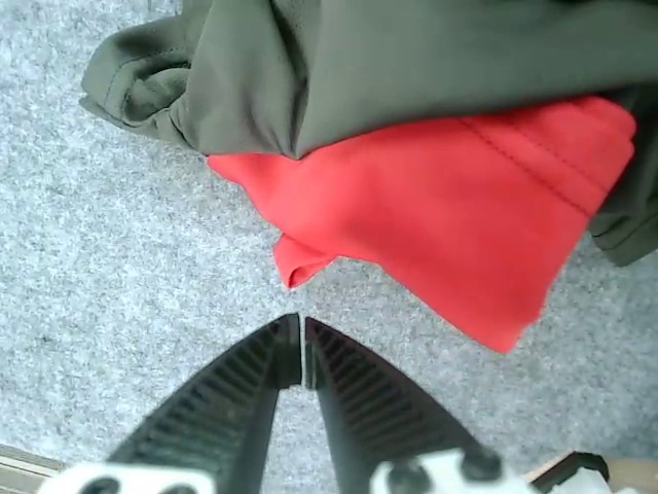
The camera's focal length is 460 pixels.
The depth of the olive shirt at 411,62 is 0.12 m.
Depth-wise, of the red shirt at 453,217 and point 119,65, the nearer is the red shirt at 453,217.
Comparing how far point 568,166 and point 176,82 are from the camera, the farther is point 176,82.
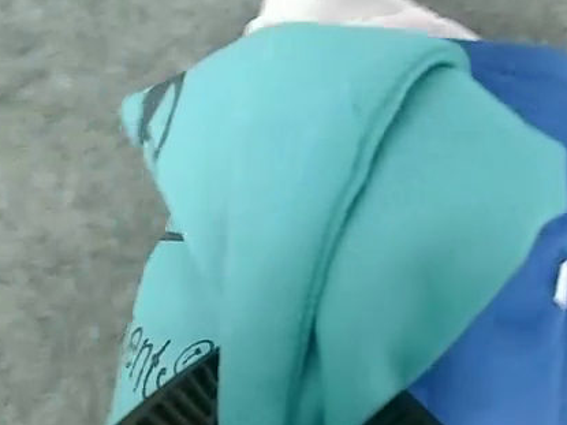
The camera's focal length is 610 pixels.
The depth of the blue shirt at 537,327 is 0.21 m.
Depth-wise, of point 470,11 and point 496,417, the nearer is point 496,417.
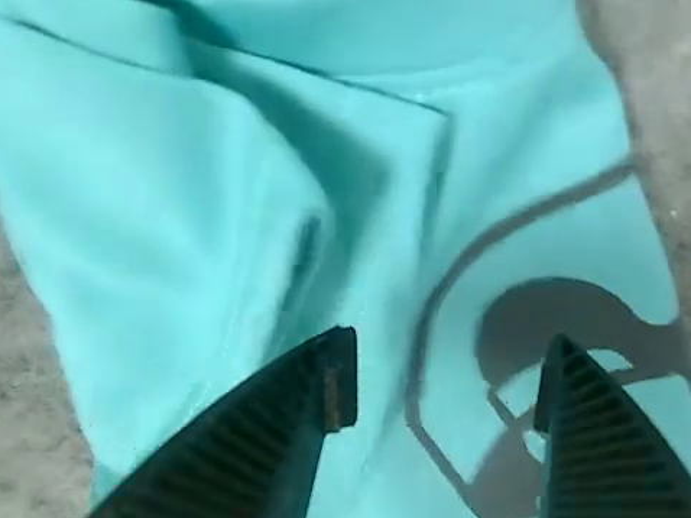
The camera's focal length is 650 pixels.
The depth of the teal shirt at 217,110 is 0.13 m.
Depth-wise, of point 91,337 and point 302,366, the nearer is point 302,366.
